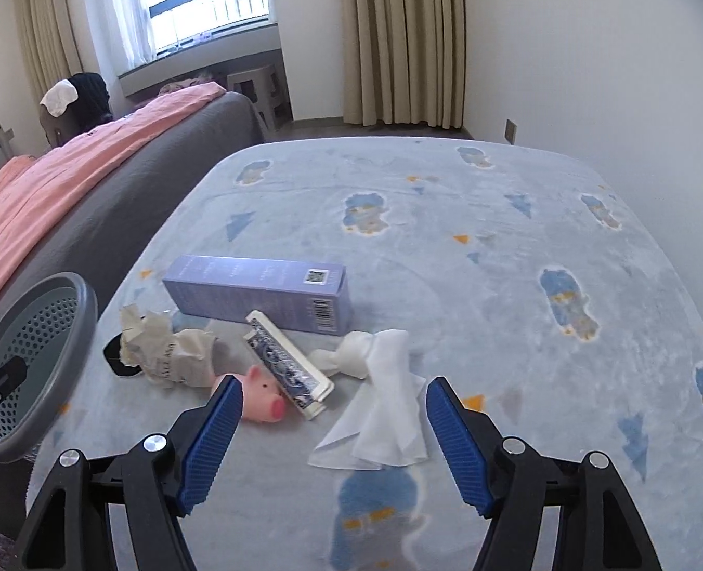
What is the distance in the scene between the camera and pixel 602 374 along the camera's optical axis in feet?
0.61

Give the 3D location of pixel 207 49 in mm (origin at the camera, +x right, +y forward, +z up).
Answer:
(-965, 1596, 1665)

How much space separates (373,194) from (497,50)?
4.017 feet

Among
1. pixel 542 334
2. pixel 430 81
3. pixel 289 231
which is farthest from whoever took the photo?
pixel 430 81

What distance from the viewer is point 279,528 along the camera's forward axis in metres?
0.14

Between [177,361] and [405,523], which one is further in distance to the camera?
[177,361]

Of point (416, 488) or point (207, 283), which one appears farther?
point (207, 283)

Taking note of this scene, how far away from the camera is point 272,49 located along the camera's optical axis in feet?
5.34

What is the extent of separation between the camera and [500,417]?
0.588 feet

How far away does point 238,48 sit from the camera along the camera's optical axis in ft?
5.28

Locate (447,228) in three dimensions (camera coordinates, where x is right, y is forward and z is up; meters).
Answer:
(0.100, 0.318, 0.059)

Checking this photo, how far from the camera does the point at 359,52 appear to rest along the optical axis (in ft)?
4.63

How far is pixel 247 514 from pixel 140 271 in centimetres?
28.6

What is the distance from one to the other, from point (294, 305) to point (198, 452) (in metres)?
0.15

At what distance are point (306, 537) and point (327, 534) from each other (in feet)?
0.04

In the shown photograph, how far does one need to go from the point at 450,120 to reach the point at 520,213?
5.377 ft

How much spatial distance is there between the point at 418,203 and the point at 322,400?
0.25 meters

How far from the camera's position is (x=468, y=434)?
0.08 metres

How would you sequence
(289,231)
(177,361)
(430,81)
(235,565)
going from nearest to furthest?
(235,565), (177,361), (289,231), (430,81)

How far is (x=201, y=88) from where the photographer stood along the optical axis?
0.88 metres

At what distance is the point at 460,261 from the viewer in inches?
11.17

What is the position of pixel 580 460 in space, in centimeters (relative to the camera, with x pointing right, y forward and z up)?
(15.5, 14.7, -11.3)

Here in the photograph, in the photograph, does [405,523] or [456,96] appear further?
[456,96]
